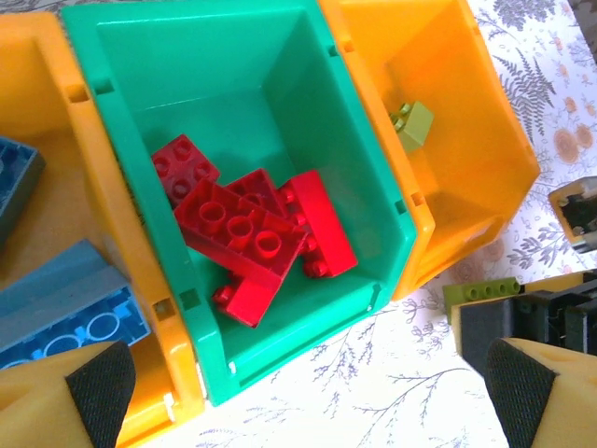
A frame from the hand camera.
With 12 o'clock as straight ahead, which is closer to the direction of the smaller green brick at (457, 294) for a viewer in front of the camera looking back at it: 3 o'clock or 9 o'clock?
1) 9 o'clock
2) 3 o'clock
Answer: 1) 9 o'clock
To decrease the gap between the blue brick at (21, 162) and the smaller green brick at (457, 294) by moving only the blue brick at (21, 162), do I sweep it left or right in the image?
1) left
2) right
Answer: 2) right
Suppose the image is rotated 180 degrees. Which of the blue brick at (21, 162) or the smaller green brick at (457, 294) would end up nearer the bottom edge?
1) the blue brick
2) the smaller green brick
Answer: 1) the blue brick
